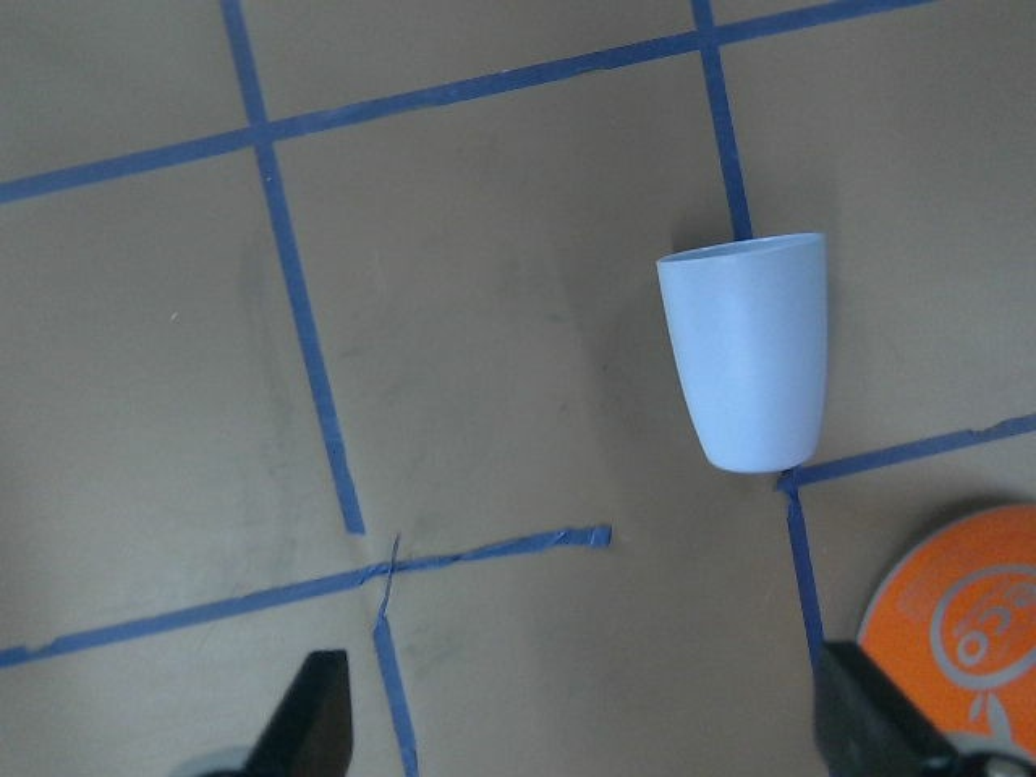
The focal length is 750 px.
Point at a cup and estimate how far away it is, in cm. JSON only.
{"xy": [747, 300], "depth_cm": 33.3}
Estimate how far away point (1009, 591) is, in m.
0.401
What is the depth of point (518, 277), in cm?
39.7
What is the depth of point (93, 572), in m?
0.404
